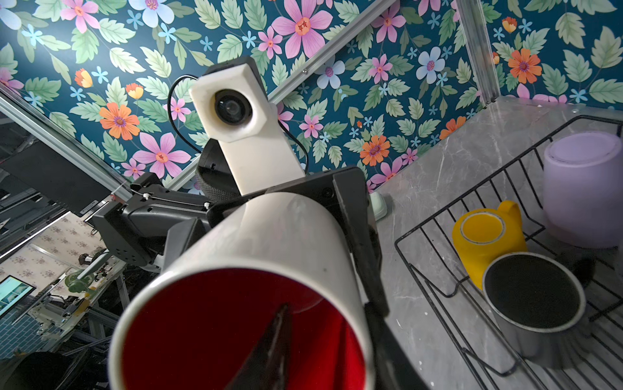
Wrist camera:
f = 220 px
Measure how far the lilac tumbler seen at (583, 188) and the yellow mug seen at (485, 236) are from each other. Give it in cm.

11.5 cm

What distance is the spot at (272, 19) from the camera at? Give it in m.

0.537 m

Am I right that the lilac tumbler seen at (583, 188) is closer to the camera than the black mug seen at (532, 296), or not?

no

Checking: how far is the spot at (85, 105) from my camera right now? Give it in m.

0.550 m

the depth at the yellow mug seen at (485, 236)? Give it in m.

0.285 m

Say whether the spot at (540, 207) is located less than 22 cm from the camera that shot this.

no

